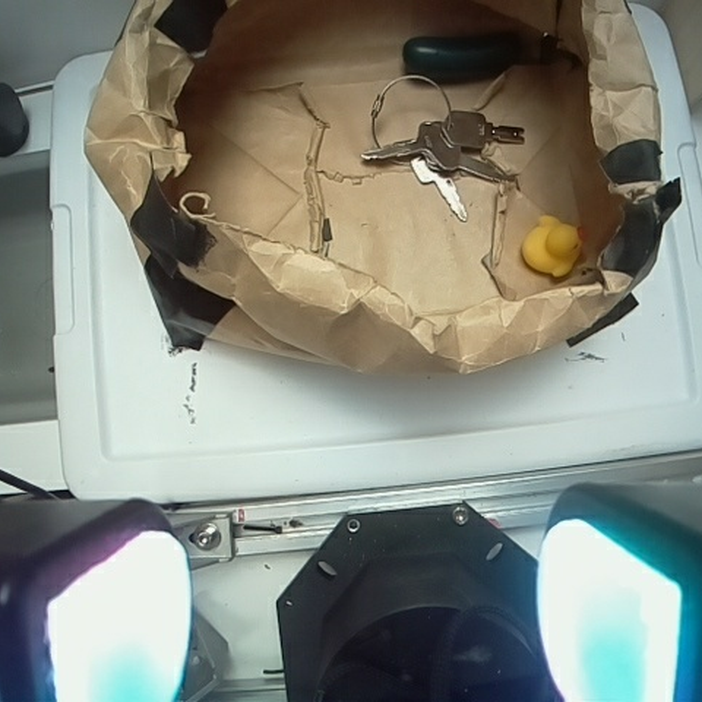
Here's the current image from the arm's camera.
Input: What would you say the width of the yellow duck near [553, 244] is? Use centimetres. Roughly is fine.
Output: Looks like 3 centimeters.
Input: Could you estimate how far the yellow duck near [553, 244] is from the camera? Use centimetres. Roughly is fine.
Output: Estimated at 29 centimeters.
